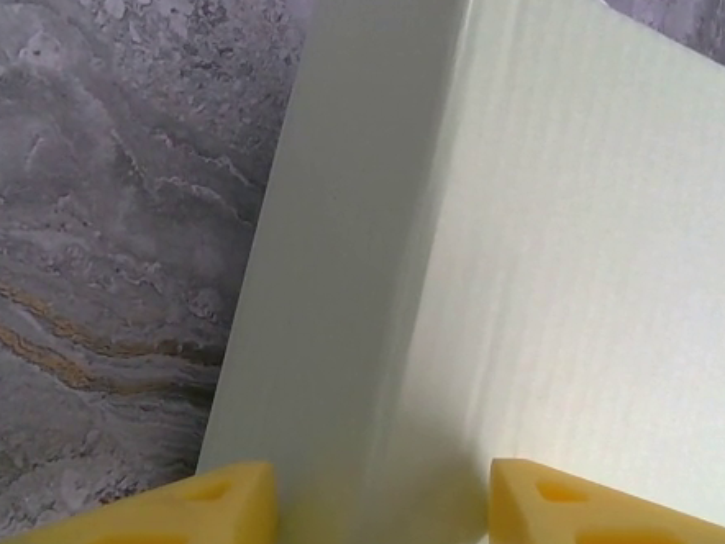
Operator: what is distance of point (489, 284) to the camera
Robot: 9.3 cm
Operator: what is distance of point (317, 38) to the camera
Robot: 11.3 cm
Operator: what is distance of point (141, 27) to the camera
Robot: 12.1 cm
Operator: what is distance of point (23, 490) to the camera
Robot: 10.3 cm
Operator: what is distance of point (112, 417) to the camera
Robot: 11.3 cm
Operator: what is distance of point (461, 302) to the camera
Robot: 9.2 cm
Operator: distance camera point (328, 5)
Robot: 11.2 cm
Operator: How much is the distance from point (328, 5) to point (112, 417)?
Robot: 8.2 cm
